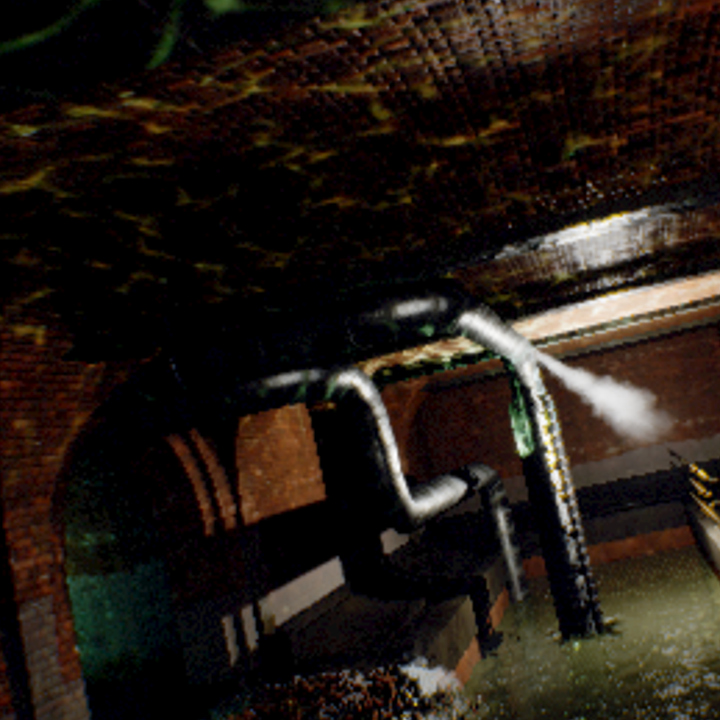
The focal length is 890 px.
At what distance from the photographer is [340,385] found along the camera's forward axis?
11.2 m

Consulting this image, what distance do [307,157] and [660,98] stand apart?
7.79ft

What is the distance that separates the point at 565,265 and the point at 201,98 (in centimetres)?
738

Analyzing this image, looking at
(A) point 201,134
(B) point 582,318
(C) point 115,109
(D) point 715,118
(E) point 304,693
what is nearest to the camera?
(C) point 115,109

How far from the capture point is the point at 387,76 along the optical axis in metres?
4.73

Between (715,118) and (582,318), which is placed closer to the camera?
(715,118)

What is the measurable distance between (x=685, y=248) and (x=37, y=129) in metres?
8.80

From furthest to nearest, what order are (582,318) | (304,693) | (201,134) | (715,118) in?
(582,318), (304,693), (715,118), (201,134)

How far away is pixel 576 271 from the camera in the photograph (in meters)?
11.2

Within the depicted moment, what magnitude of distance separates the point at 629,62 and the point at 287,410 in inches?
475

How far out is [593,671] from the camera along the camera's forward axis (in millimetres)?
16112

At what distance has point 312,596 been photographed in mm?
15585

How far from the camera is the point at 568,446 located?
26.3m

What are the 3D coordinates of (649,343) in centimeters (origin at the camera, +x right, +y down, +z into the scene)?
(879, -50, 2581)

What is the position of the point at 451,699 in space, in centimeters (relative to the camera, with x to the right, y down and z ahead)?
(151, 528, 1385)

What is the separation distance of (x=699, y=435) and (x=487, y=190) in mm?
21020

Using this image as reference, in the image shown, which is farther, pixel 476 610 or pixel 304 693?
pixel 476 610

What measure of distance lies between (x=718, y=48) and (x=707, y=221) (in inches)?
215

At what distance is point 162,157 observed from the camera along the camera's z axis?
5.31m

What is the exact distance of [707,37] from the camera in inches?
197

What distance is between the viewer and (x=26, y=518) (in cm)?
865

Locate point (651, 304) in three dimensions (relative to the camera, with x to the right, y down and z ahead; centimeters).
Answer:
(554, -104, 1611)
